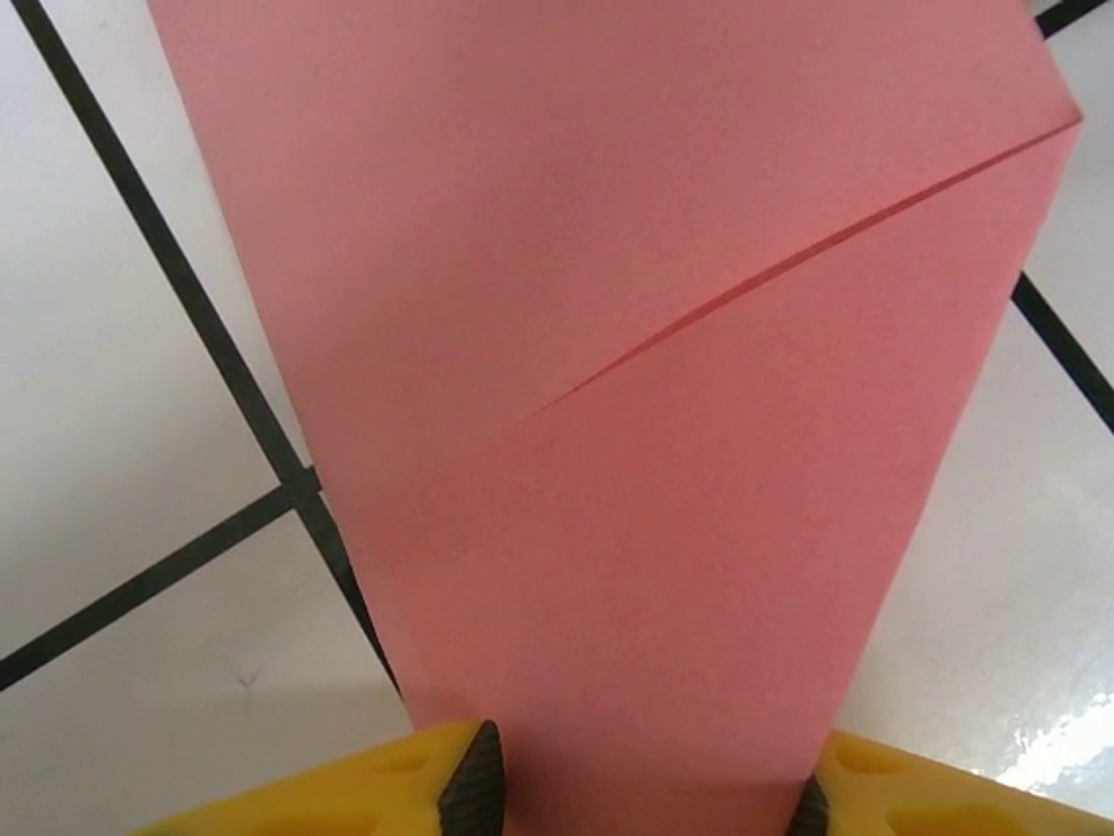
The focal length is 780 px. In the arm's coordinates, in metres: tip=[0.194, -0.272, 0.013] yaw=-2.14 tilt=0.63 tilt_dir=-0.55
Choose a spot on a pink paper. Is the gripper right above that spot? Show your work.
Pink paper: at (630, 285)
Where the gripper would land: (635, 755)
Gap right in the picture ~ 0.000 m
Gap up in the picture ~ 0.062 m
Picture right, in the arm's axes = (cos(yaw), sin(yaw)) = (cos(-2.14), sin(-2.14)) = (-0.539, -0.842)
Picture up, in the arm's axes = (-sin(yaw), cos(yaw)) = (0.842, -0.539)
Move = gap right * picture right + gap up * picture up = 0.000 * (-0.539, -0.842) + 0.062 * (0.842, -0.539) = (0.052, -0.033) m
Target = tip + move = (0.194, -0.272) + (0.052, -0.033) = (0.246, -0.305) m
Length of the move = sqrt(0.052**2 + (-0.033)**2) = 0.062 m
Lined up (within 0.02 m)? 0.062 >= 0.02, so no
